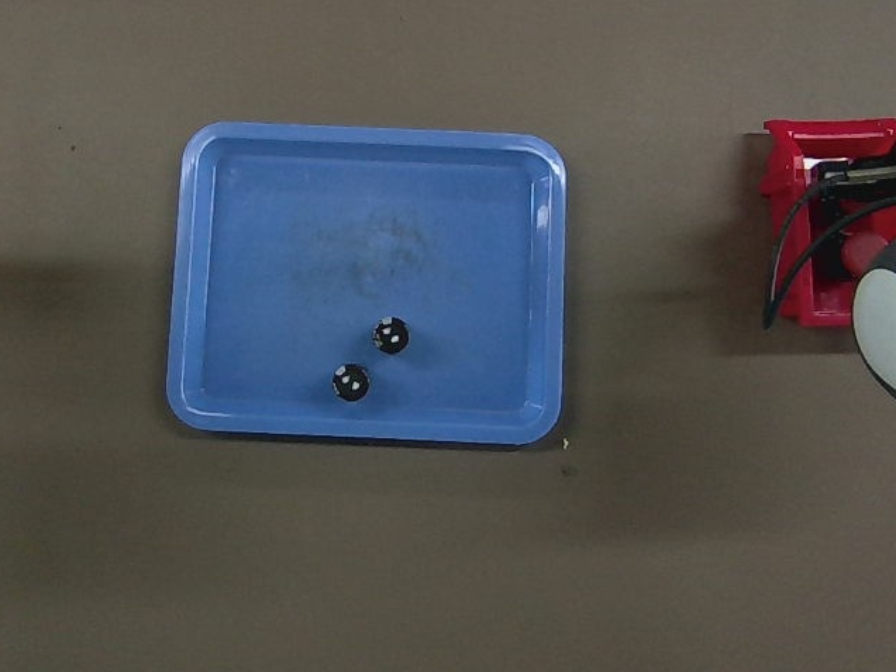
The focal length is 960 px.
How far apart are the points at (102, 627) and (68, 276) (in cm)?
30.0
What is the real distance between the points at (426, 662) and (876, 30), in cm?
68.8
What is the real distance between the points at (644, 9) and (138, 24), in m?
0.463
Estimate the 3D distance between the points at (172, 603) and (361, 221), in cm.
36.2
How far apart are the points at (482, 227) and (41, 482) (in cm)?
44.3
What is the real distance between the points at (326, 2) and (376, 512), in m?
0.457
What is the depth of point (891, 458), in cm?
83.7
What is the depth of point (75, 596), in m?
0.817
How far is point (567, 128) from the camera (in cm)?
87.0
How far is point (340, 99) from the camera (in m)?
0.876
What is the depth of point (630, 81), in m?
0.874
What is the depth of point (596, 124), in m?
0.872
